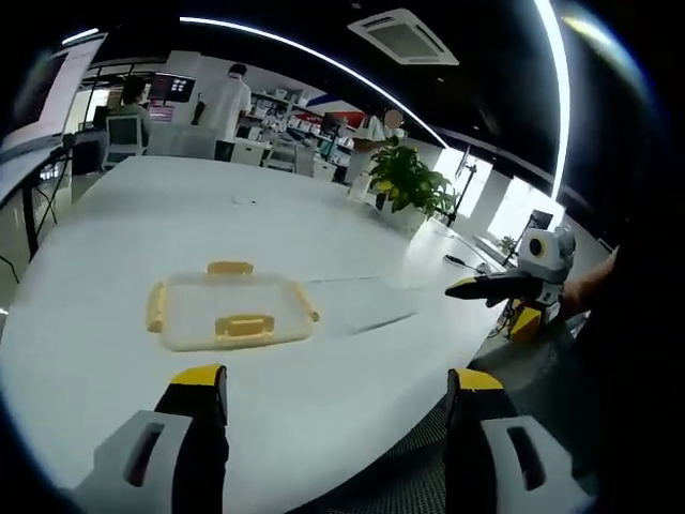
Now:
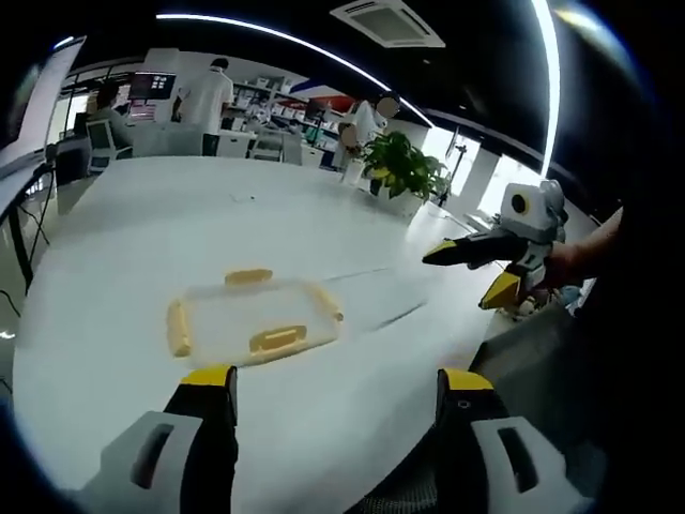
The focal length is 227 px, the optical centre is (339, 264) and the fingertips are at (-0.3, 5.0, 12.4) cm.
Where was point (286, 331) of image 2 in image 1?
[253, 319]
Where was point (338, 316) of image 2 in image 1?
[314, 315]
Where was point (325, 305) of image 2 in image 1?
[302, 304]
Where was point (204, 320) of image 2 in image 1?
[181, 302]
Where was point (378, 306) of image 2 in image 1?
[360, 311]
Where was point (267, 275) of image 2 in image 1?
[248, 269]
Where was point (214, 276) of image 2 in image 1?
[199, 265]
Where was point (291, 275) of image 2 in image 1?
[272, 272]
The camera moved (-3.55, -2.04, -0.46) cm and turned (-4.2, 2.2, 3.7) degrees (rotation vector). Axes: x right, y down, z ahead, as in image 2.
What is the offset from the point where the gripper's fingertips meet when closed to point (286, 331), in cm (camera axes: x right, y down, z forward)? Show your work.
Same point in image 1: (253, 319)
Lens distortion: too large to triangulate
Depth ≈ 20.3 cm
Right of the camera ≈ -5.0 cm
Down from the camera ≈ 6.2 cm
From the fingertips = (right, down, depth) - fingertips = (-5.0, 6.2, 20.3) - (-0.3, 5.0, 12.4) = (-4.7, 1.2, 7.9) cm
Would the fingertips close on that exact spot? no
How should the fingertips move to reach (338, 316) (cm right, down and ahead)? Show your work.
Same point in image 1: (314, 315)
Lens distortion: small
With the camera's turn undone = (314, 315) rotated by (4.2, -2.2, -3.7) degrees = (308, 300)
Shift in x = 308 - 338 = -30 px
Pixels from centre = 308 - 339 = -31 px
Depth = (focal length · move right - pixels from centre · move ahead) / shift = (227 · (-3.55) - (-31) · (-0.46)) / (-30) = (-805.85 - 14.26) / (-30) = -820.11 / (-30) = 27.3 cm
Right of the camera = (x - centre x) · depth / focal length = (338 - 339) · 27.3 / 227 = -0.1 cm
Down from the camera = (y - centre y) · depth / focal length = (316 - 264) · 27.3 / 227 = 6.3 cm
From the fingertips = (right, down, depth) - fingertips = (-0.1, 6.3, 27.3) - (-0.3, 5.0, 12.4) = (0.2, 1.3, 14.9) cm
Would the fingertips close on that exact spot? no
